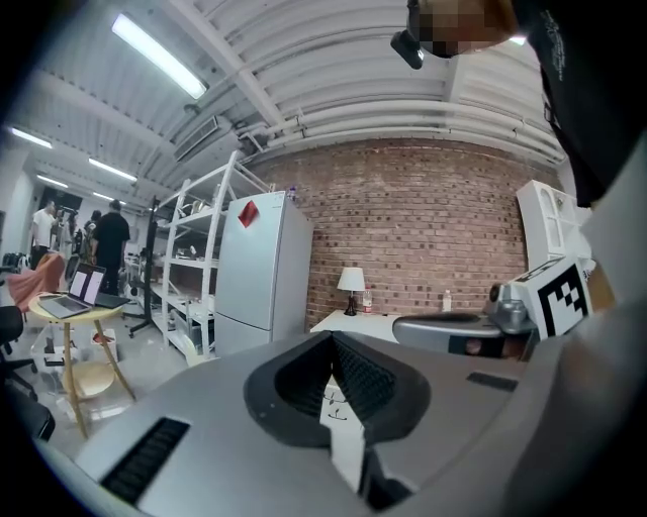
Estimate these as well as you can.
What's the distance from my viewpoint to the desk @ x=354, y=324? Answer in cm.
Around 87.7 cm.
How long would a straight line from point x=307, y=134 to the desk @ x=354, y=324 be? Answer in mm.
Roughly 1833 mm in a straight line.
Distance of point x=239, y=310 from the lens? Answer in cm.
Roughly 86.5 cm from the viewpoint.
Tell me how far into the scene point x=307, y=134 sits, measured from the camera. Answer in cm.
The depth is 137.0 cm.
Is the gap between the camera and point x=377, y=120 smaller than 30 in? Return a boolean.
False
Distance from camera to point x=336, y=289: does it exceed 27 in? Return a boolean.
True
